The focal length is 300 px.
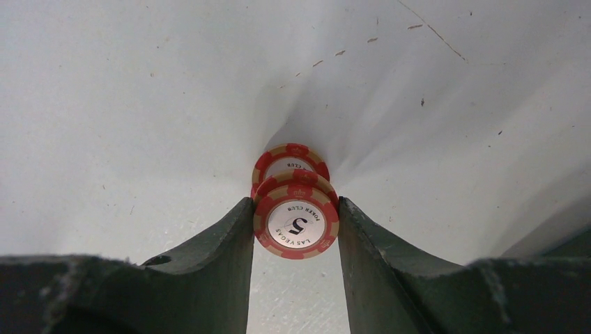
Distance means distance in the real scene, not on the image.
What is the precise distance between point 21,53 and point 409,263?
7.47 inches

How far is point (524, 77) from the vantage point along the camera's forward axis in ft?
0.458

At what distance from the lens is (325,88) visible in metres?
0.144

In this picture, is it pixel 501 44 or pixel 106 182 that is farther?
pixel 106 182

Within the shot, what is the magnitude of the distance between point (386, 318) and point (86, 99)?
0.165m

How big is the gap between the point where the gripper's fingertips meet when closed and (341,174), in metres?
0.030

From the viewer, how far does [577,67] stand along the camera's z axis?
0.137 meters

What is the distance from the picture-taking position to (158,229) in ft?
0.581

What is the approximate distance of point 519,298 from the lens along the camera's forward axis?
32mm

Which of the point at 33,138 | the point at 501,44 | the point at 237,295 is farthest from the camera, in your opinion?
the point at 33,138

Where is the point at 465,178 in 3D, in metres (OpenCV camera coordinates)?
(0.090, 0.005, 0.160)

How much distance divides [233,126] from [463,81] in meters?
0.114

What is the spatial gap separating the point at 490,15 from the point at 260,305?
0.669 feet

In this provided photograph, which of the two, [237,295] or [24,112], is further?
[24,112]

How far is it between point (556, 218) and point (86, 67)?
261mm

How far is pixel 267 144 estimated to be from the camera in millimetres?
155

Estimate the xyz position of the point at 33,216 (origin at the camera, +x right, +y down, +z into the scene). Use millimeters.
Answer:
(-157, 29, 176)

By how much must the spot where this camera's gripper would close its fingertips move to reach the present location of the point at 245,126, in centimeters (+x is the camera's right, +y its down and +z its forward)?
(-2.6, -3.8, 0.3)

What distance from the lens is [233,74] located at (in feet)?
0.469

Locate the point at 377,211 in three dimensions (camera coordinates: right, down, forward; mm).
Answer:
(45, 25, 169)

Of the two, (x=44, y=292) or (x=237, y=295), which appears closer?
(x=44, y=292)

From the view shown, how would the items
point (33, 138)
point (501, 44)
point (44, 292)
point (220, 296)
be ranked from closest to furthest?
point (44, 292) → point (220, 296) → point (501, 44) → point (33, 138)

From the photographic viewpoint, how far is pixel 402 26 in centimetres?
13.3

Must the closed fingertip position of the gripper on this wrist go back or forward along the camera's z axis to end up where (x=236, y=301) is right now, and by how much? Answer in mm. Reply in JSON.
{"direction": "back", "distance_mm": 55}

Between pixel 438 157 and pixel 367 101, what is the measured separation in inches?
1.90

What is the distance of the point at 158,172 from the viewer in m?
0.163

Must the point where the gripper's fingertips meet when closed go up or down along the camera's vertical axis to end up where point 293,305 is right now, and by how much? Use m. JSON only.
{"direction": "down", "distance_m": 0.073}
